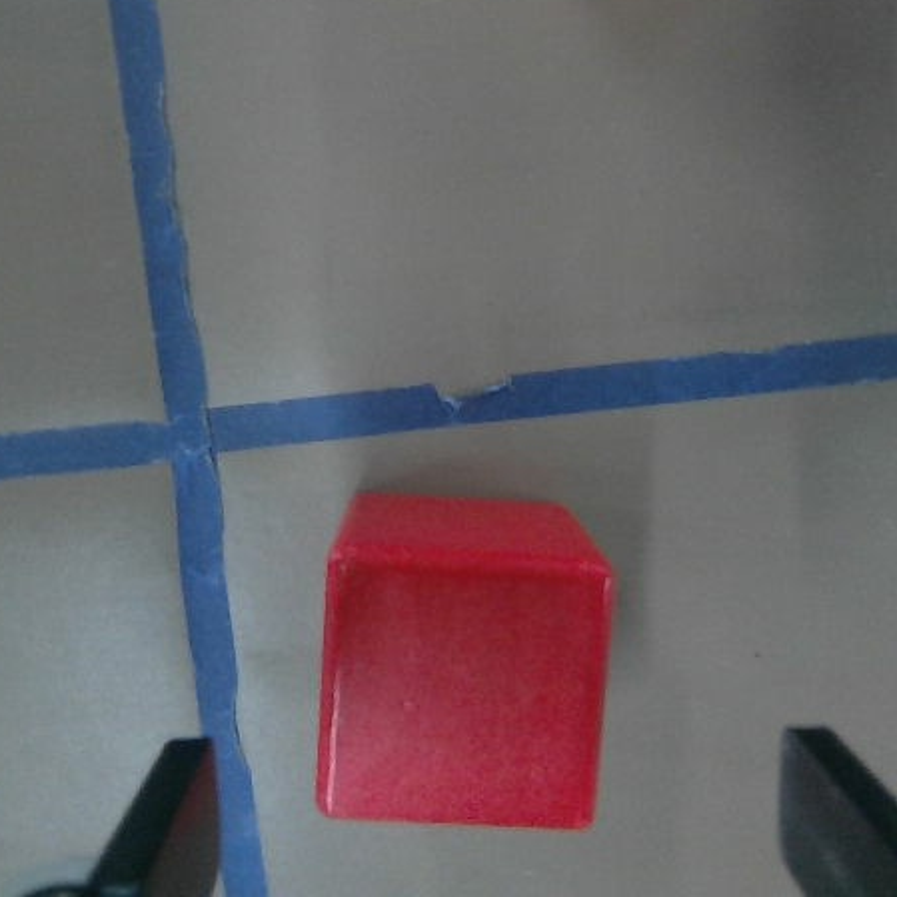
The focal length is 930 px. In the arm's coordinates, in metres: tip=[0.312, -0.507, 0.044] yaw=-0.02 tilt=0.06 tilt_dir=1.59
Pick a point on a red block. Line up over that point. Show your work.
Red block: pixel (466, 646)
Going straight down, the gripper lands at: (491, 750)
Error right in the picture ≈ -0.004 m
Error up in the picture ≈ 0.018 m
Picture right, in the arm's axes = (cos(yaw), sin(yaw)) = (cos(-0.02), sin(-0.02)) = (1.000, -0.020)
Picture up, in the arm's axes = (-sin(yaw), cos(yaw)) = (0.020, 1.000)
Move = error right × picture right + error up × picture up = -0.004 × (1.000, -0.020) + 0.018 × (0.020, 1.000) = (-0.004, 0.018) m
Goal = tip + move = (0.312, -0.507) + (-0.004, 0.018) = (0.308, -0.489) m
Distance to move = √((-0.004)² + 0.018²) = 0.018 m
Lined up before moving (within 0.02 m)? 0.018 < 0.02, so yes
